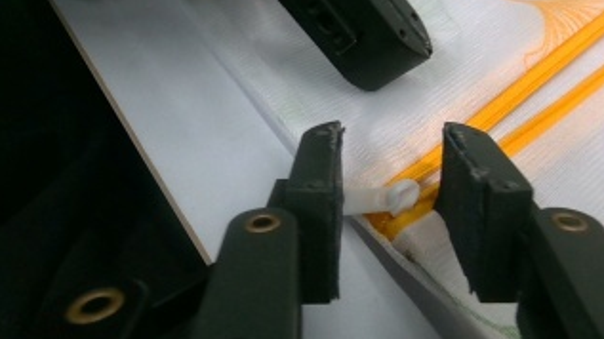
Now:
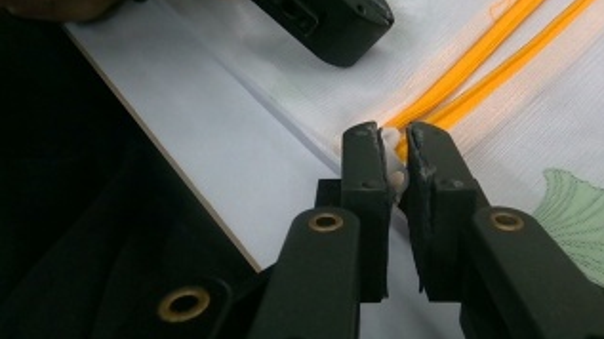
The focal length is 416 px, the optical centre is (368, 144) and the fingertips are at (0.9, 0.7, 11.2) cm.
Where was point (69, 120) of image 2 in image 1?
[33, 89]
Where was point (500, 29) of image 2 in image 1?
[531, 80]
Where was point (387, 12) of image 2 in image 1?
[427, 42]
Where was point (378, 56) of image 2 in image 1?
[404, 86]
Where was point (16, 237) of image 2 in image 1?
out of view
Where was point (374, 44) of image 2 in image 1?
[405, 73]
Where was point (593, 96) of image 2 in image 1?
out of view
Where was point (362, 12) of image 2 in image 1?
[404, 38]
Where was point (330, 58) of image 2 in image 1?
[356, 79]
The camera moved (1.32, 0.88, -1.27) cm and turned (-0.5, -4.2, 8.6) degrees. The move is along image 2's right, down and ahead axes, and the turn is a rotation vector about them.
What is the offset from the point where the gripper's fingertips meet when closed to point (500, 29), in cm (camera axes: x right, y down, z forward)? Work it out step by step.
In image 1: (531, 80)
Lens distortion: small
Without the rotation = (531, 80) rotated by (0.5, 4.2, -8.6) degrees = (555, 47)
Shift in x = 555 - 500 = 55 px
Pixels from centre = 555 - 368 = 187 px
Depth = (focal length · move right - pixels from centre · move ahead) / shift = (416 · 1.32 - 187 · (-1.27)) / 55 = (549.12 - (-237.49)) / 55 = 786.61 / 55 = 14.3 cm
Right of the camera = (x - centre x) · depth / focal length = (500 - 368) · 14.3 / 416 = 4.5 cm
Down from the camera = (y - centre y) · depth / focal length = (29 - 144) · 14.3 / 416 = -4.0 cm
From the fingertips = (right, down, depth) - fingertips = (4.5, -4.0, 14.3) - (0.9, 0.7, 11.2) = (3.6, -4.7, 3.1) cm
Between the fingers? no
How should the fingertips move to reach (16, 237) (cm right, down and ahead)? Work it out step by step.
In image 1: out of view, so can't triangulate
Estimated depth ≈ 18.7 cm
Right of the camera ≈ -16.0 cm
Down from the camera ≈ 4.2 cm
From the fingertips = (right, down, depth) - fingertips = (-16.0, 4.2, 18.7) - (0.9, 0.7, 11.2) = (-16.9, 3.5, 7.5) cm
Between the fingers? no
